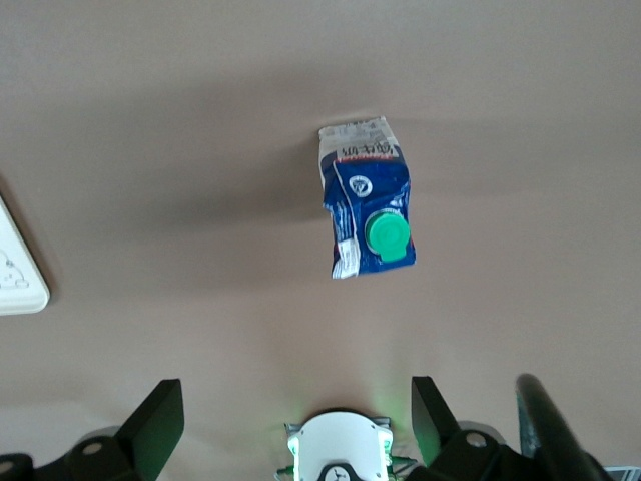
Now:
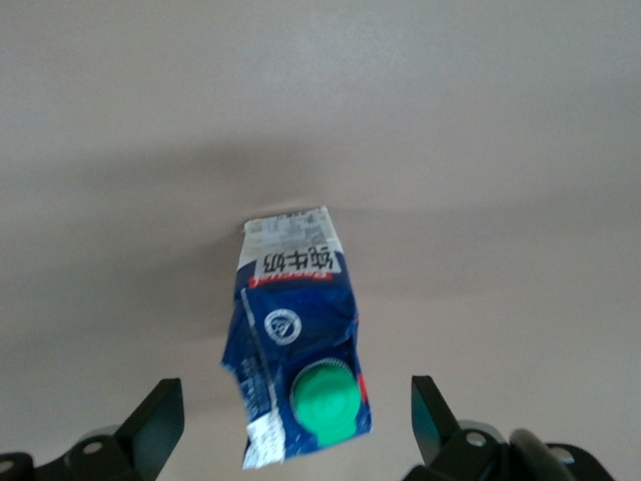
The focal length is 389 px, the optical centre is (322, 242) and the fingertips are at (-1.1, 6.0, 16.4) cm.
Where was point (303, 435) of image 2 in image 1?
[371, 255]
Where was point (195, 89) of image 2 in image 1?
[282, 17]
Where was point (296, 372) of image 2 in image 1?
[369, 214]
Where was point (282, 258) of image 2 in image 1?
[355, 148]
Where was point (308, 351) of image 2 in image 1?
[377, 202]
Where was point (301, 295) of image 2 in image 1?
[372, 168]
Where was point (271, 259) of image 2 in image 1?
[347, 149]
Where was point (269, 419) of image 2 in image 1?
[351, 242]
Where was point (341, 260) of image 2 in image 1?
[398, 150]
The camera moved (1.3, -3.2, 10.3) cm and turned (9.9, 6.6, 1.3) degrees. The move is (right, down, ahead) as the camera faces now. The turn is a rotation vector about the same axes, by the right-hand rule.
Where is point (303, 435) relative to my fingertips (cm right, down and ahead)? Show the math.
In image 1: (371, 255)
Lens distortion: small
With the camera's turn undone = (371, 255) rotated by (-9.9, -6.6, -1.3) degrees = (327, 322)
Shift in y = 322 - 435 = -113 px
Pixels from centre = 322 - 242 = 80 px
Depth = (focal length * move down - pixels from centre * move ahead) / shift = (389 * (-3.2) - 80 * 10.3) / (-113) = (-1244.8 - 824) / (-113) = -2068.8 / (-113) = 18.3 cm
Right of the camera = (x - centre x) * depth / focal length = (303 - 322) * 18.3 / 389 = -0.9 cm
Down from the camera = (y - centre y) * depth / focal length = (435 - 242) * 18.3 / 389 = 9.1 cm
Offset = (right, down, depth) - fingertips = (-0.9, 9.1, 18.3) - (-1.1, 6.0, 16.4) = (0.2, 3.1, 1.9) cm
Would the fingertips close on that exact spot? no
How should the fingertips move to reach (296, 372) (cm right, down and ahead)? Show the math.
In image 1: (369, 214)
Lens distortion: small
With the camera's turn undone = (369, 214) rotated by (-9.9, -6.6, -1.3) degrees = (324, 281)
Shift in y = 281 - 372 = -91 px
Pixels from centre = 281 - 242 = 39 px
Depth = (focal length * move down - pixels from centre * move ahead) / shift = (389 * (-3.2) - 39 * 10.3) / (-91) = (-1244.8 - 401.7) / (-91) = -1646.5 / (-91) = 18.1 cm
Right of the camera = (x - centre x) * depth / focal length = (296 - 322) * 18.1 / 389 = -1.2 cm
Down from the camera = (y - centre y) * depth / focal length = (372 - 242) * 18.1 / 389 = 6.0 cm
Offset = (right, down, depth) - fingertips = (-1.2, 6.0, 18.1) - (-1.1, 6.0, 16.4) = (-0.1, 0.0, 1.7) cm
Would the fingertips close on that exact spot? no
